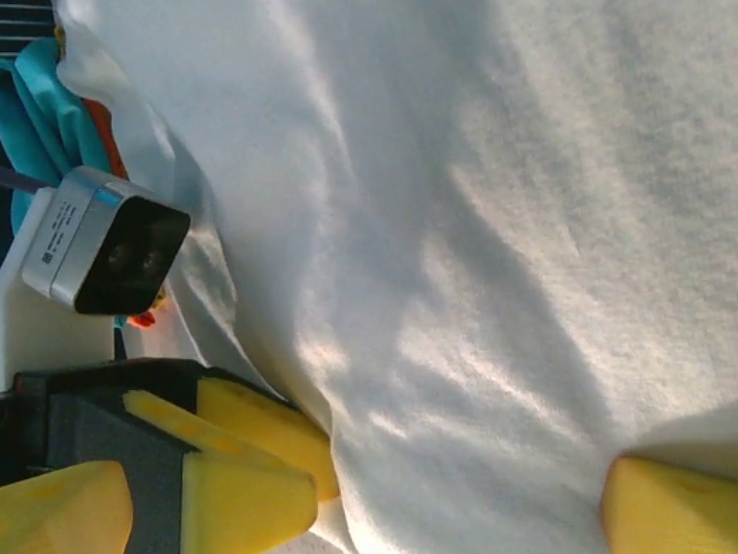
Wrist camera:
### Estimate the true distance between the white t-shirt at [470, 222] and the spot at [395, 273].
2.6 cm.

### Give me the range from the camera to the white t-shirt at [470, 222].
11.0 cm.

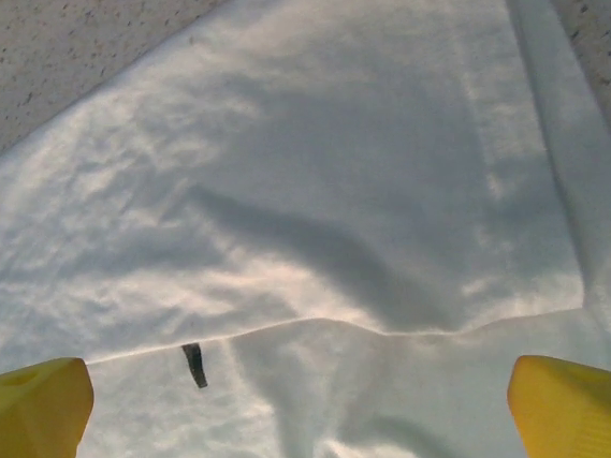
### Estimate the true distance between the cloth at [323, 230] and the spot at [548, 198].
8.7 cm.

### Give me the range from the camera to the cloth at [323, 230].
18.7 cm.

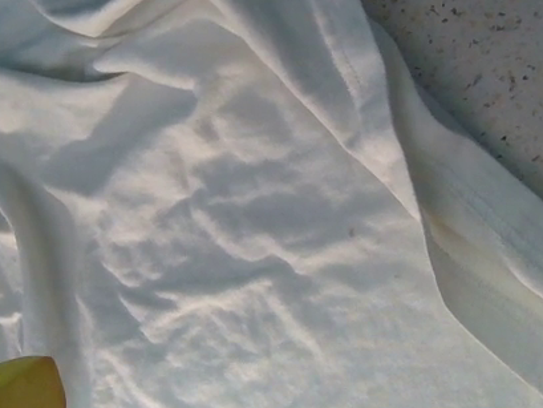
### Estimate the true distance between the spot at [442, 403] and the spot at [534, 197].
9.1 cm.

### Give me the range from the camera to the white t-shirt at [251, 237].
25.9 cm.

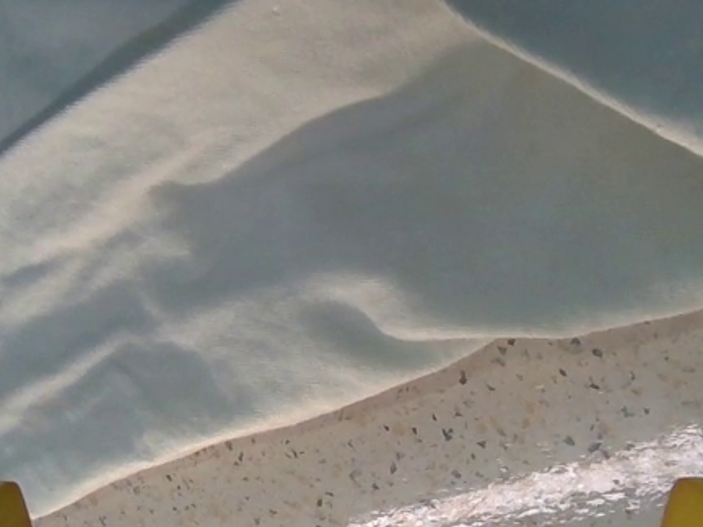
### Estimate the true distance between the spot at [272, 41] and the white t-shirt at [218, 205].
4.9 cm.

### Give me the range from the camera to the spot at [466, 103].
14.8 cm.

